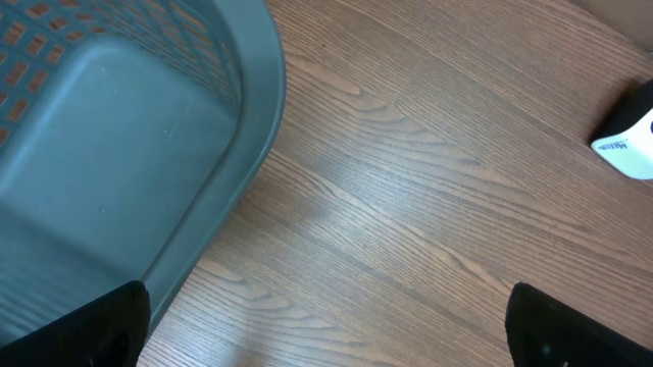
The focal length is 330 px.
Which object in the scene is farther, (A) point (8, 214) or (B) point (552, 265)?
(B) point (552, 265)

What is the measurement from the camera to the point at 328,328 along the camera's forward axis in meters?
0.434

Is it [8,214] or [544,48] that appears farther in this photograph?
[544,48]

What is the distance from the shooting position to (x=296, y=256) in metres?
0.428

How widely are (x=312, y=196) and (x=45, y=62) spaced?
33.1 centimetres

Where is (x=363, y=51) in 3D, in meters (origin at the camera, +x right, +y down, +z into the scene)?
(0.044, -0.173, 0.429)

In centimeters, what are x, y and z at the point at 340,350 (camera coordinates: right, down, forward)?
(1.4, 21.9, 43.6)

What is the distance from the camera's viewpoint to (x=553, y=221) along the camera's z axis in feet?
1.486

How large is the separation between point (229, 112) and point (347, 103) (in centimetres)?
14.9

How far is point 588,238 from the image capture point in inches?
17.99

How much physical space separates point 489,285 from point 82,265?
20.48 inches

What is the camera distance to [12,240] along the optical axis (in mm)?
389

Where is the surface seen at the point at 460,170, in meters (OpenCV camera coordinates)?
(0.175, -0.018, 0.441)

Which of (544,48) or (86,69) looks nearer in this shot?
(86,69)

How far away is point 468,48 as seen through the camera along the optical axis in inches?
17.30

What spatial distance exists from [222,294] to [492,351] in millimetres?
372

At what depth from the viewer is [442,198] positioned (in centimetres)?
44.0

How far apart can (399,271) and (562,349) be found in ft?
1.232

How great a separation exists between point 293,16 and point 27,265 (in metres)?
0.443

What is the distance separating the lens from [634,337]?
0.466 m

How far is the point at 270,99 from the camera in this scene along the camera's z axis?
0.144m
